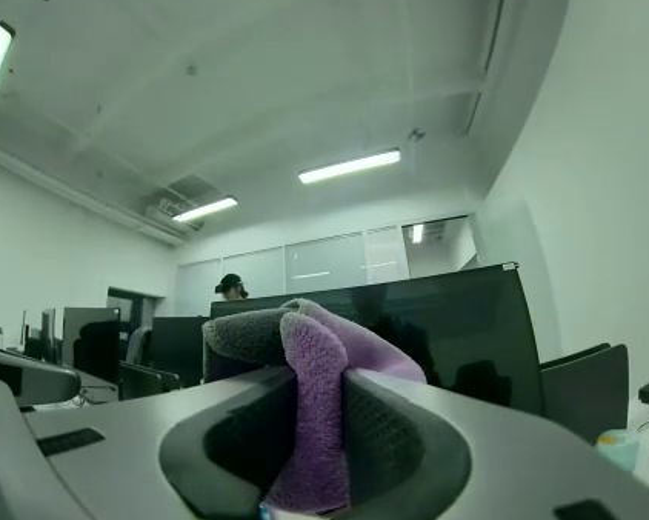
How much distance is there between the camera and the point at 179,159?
3130 millimetres

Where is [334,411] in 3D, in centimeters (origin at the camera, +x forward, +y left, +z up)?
(9.4, -0.4, -6.7)

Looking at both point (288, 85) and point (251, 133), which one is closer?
point (288, 85)

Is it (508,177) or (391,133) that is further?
(391,133)

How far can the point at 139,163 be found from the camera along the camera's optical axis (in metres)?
2.974

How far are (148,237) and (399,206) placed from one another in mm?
4680

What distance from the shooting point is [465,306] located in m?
0.362

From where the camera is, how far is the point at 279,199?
156.92 inches

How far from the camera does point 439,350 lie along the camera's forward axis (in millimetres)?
350

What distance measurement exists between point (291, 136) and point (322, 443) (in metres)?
3.519

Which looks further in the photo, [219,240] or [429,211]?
[219,240]

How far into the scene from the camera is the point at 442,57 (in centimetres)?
206.4

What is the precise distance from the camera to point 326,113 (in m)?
2.730

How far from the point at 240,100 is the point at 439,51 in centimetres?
242.6

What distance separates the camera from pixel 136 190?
353.5 centimetres

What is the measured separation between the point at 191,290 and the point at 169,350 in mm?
3697

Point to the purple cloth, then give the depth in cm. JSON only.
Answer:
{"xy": [319, 434], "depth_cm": 9.1}

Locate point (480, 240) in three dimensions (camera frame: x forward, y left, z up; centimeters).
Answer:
(288.8, -215.9, 25.5)
